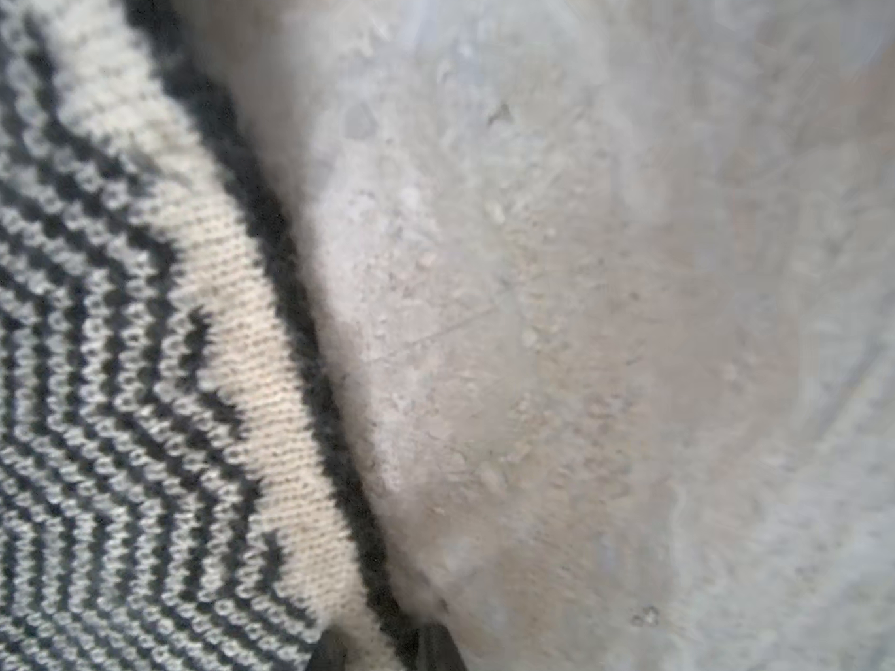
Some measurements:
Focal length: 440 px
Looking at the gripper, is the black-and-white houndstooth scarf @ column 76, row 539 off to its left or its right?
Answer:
From the hand's current position, the black-and-white houndstooth scarf @ column 76, row 539 is to the left.
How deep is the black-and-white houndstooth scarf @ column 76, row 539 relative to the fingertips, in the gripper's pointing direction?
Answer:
Projected onto the approach axis, the distance from the fingertips to the black-and-white houndstooth scarf @ column 76, row 539 comes to 0.9 centimeters.
